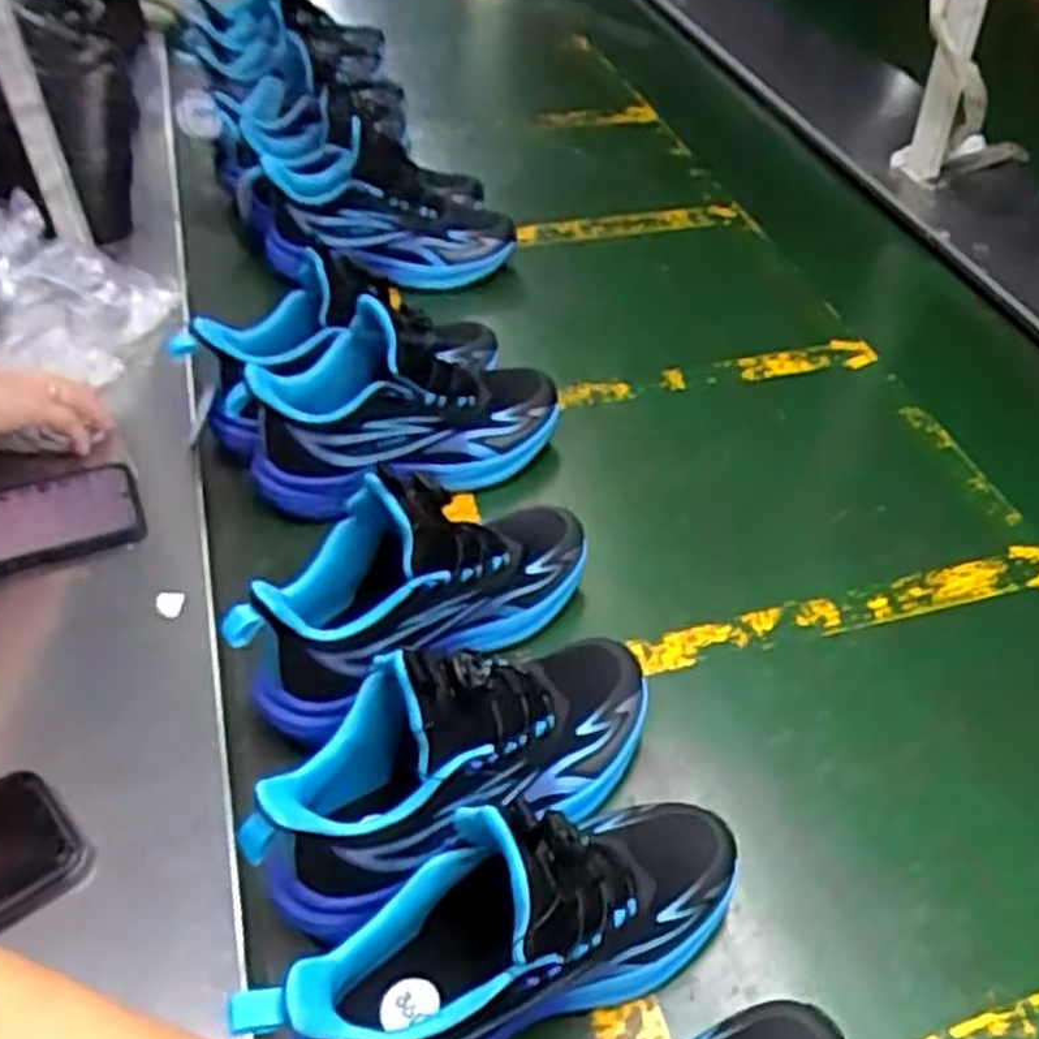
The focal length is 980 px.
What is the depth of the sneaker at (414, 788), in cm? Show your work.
Edges: (245, 858), (639, 658)
Real span parallel to the image plane ≈ 23.9 cm
Apparent span = sqrt((639 - 245)^2 + (858 - 658)^2) = 442 px
Distance from the camera = focal length * real span / apparent span = 980 * 23.9 / 442 = 53.0 cm
